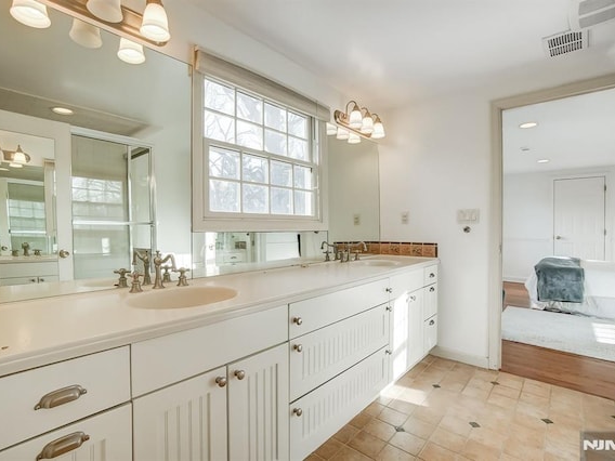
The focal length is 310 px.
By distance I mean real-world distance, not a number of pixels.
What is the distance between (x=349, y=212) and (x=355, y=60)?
1197 mm

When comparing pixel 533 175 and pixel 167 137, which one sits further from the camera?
pixel 533 175

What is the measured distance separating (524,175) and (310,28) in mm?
6393

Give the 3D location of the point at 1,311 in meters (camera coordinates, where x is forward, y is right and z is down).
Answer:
(1.02, -1.02, 0.27)

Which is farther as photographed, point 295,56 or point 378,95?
point 378,95

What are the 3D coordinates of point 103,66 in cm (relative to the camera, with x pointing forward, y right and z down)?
(131, -88, -70)

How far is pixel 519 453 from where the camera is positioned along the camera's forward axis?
62.1 inches

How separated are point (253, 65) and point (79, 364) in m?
1.78

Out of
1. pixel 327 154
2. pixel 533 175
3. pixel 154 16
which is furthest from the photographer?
pixel 533 175

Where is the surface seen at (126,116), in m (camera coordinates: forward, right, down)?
(1.40, -0.83, -0.52)

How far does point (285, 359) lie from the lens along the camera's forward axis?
1303mm

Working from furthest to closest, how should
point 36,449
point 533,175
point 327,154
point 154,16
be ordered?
1. point 533,175
2. point 327,154
3. point 154,16
4. point 36,449

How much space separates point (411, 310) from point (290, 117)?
1663mm

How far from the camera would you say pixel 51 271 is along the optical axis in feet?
3.96

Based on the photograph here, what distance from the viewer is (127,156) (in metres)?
1.41

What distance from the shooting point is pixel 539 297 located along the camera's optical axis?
168 inches

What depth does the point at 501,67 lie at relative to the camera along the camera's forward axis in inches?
88.9

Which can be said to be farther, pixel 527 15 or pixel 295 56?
pixel 295 56

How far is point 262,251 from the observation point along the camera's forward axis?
2084 mm

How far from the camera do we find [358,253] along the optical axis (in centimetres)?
290

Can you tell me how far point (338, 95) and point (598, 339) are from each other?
3.47 metres

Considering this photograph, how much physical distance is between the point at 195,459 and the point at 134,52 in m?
1.66

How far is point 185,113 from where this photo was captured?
1.61 meters
